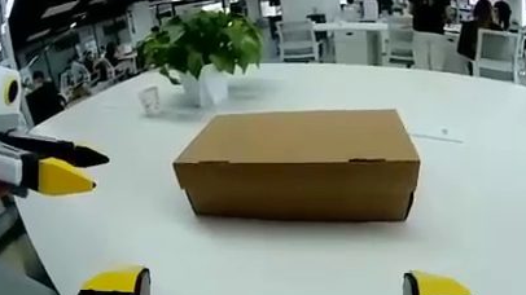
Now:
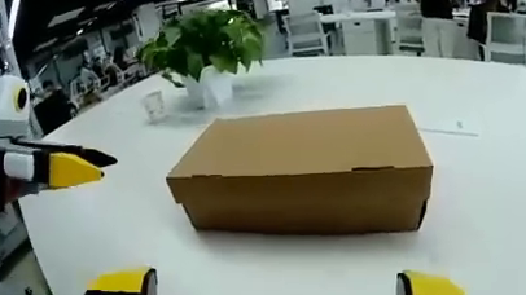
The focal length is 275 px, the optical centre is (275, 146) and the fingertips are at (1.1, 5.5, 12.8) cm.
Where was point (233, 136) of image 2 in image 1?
[236, 129]
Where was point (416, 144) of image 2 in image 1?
[406, 142]
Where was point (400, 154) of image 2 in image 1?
[391, 151]
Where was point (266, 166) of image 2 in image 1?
[269, 155]
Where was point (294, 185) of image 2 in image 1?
[296, 173]
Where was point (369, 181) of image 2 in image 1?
[363, 173]
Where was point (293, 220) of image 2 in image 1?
[291, 208]
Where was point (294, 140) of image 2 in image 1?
[295, 134]
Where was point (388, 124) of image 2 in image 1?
[380, 125]
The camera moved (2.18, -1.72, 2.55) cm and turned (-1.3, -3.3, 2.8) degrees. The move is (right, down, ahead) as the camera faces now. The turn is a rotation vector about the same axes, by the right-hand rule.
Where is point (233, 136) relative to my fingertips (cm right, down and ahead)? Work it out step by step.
Same point in image 1: (236, 129)
Lens distortion: small
Corrected for the turn = (236, 129) rotated by (1.3, 3.3, -2.8) degrees = (251, 124)
Parallax in x = 251 - 233 = 18 px
Pixels from centre = 251 - 275 = -24 px
Depth = (focal length * move right - pixels from centre * move ahead) / parallax = (275 * 2.18 - (-24) * 2.55) / 18 = (599.5 - (-61.2)) / 18 = 660.7 / 18 = 36.7 cm
Right of the camera = (x - centre x) * depth / focal length = (233 - 275) * 36.7 / 275 = -5.6 cm
Down from the camera = (y - centre y) * depth / focal length = (136 - 146) * 36.7 / 275 = -1.3 cm
From the fingertips = (right, down, depth) - fingertips = (-5.6, -1.3, 36.7) - (1.1, 5.5, 12.8) = (-6.7, -6.8, 23.9) cm
Between the fingers? no
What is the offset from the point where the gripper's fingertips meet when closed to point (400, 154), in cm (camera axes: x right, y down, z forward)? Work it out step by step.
Same point in image 1: (391, 151)
Lens distortion: too large to triangulate
Estimated depth: about 25.6 cm
Right of the camera: about 12.6 cm
Down from the camera: about 0.8 cm
From the fingertips = (right, down, depth) - fingertips = (12.6, 0.8, 25.6) - (1.1, 5.5, 12.8) = (11.5, -4.7, 12.8) cm
Between the fingers? no
